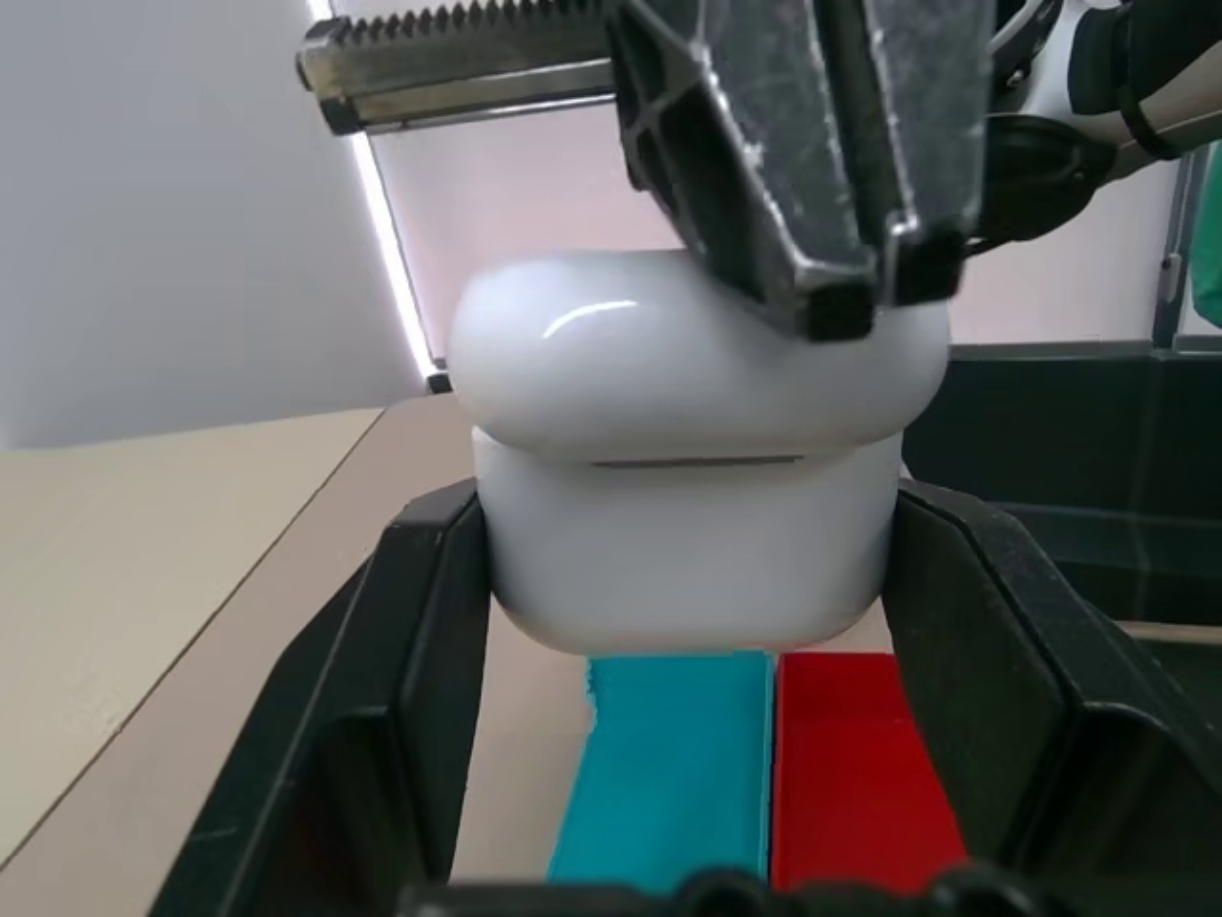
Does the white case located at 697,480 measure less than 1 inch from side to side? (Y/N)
N
